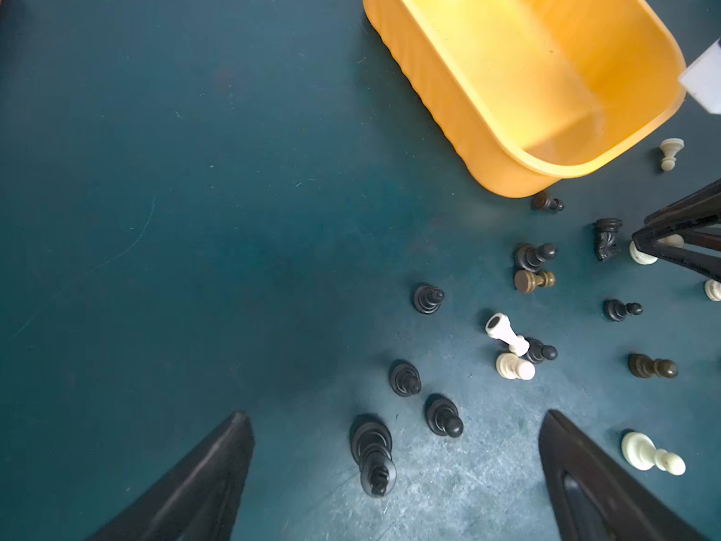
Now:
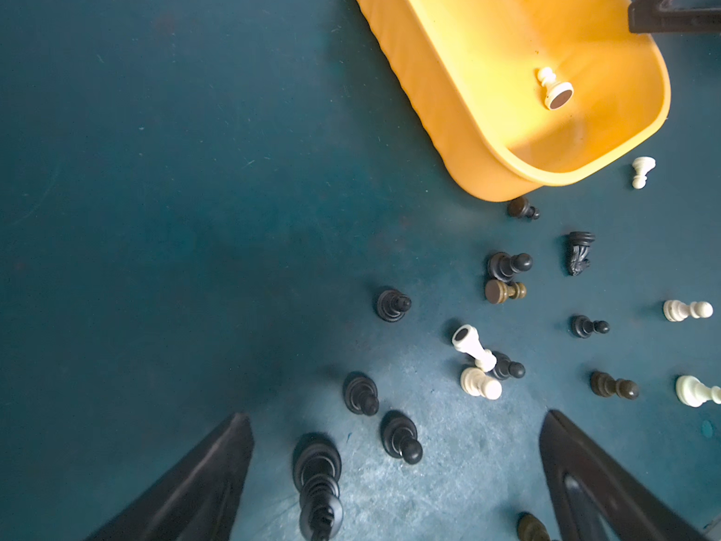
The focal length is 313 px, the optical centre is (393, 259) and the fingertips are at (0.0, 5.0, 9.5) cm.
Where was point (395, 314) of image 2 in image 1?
[431, 307]
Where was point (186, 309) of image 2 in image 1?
[255, 312]
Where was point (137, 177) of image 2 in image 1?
[211, 206]
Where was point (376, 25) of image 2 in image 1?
[396, 51]
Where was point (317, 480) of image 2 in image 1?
[372, 448]
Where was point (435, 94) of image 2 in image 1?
[452, 105]
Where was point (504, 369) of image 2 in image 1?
[537, 353]
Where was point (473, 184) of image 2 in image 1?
[495, 184]
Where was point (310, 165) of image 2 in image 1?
[347, 182]
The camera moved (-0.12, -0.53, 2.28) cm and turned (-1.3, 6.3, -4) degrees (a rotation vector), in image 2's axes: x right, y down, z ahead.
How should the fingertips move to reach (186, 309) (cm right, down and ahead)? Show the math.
Same point in image 1: (255, 312)
Lens distortion: small
Without the rotation = (255, 312) rotated by (1.3, -6.3, 4) degrees = (209, 296)
Disparity in x = 209 - 186 = 23 px
Pixels from centre = 209 - 393 = -184 px
Depth = (focal length × move right - pixels from centre × move ahead) / disparity = (313 × (-0.12) - (-184) × 2.28) / 23 = (-37.56 - (-419.52)) / 23 = 381.96 / 23 = 16.6 cm
Right of the camera ≈ -11.0 cm
Down from the camera ≈ 2.5 cm
Offset = (right, down, depth) - fingertips = (-11.0, 2.5, 16.6) - (0.0, 5.0, 9.5) = (-11.0, -2.5, 7.1) cm
Between the fingers? no
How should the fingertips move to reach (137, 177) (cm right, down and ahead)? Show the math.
Same point in image 1: (211, 206)
Lens distortion: small
Without the rotation = (211, 206) rotated by (1.3, -6.3, 4) degrees = (165, 180)
Disparity in x = 165 - 137 = 28 px
Pixels from centre = 165 - 393 = -228 px
Depth = (focal length × move right - pixels from centre × move ahead) / disparity = (313 × (-0.12) - (-228) × 2.28) / 28 = (-37.56 - (-519.84)) / 28 = 482.28 / 28 = 17.2 cm
Right of the camera ≈ -14.1 cm
Down from the camera ≈ -4.2 cm
Offset = (right, down, depth) - fingertips = (-14.1, -4.2, 17.2) - (0.0, 5.0, 9.5) = (-14.1, -9.2, 7.7) cm
Between the fingers? no
